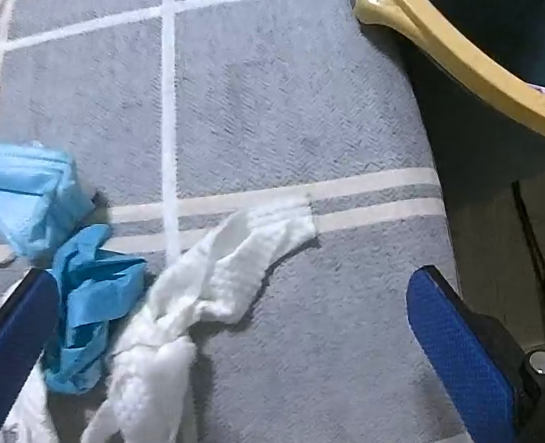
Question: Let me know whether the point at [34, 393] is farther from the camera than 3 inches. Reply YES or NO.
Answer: YES

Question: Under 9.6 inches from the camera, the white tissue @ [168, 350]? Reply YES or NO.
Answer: YES

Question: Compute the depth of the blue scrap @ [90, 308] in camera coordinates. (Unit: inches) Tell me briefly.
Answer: 6.0 inches or so.

